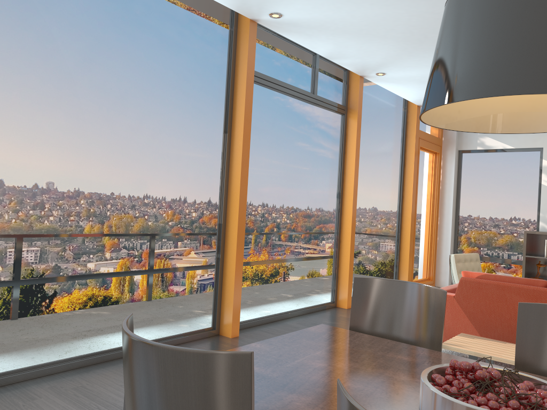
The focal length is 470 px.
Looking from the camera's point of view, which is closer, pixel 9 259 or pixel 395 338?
pixel 395 338

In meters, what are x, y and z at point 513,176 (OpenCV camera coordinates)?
(4.21, -0.43, 8.32)

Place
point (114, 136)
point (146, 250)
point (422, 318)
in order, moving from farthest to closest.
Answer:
point (146, 250)
point (114, 136)
point (422, 318)

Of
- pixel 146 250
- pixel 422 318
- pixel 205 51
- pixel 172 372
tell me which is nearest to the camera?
pixel 172 372

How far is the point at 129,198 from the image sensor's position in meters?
3.91

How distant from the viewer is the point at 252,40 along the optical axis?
4720mm

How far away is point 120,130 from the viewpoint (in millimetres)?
3824

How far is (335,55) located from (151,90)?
2.51m

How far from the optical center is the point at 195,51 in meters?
4.40

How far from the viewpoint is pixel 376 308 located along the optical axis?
241 centimetres

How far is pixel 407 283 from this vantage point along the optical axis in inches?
93.6

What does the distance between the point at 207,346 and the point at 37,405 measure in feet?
5.38

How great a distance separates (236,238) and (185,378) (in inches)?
141

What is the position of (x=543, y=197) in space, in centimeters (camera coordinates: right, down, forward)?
(453, -6, 794)

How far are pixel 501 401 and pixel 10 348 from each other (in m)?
3.13

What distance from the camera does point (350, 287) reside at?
6.40m

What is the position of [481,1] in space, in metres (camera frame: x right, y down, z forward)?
(0.55, -0.53, 1.25)

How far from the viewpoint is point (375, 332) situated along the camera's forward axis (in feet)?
7.86

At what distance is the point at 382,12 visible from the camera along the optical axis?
171 inches

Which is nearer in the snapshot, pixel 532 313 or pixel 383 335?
pixel 532 313

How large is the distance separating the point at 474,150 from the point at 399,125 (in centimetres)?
187

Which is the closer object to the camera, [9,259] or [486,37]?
[486,37]

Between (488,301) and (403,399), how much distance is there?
2749mm
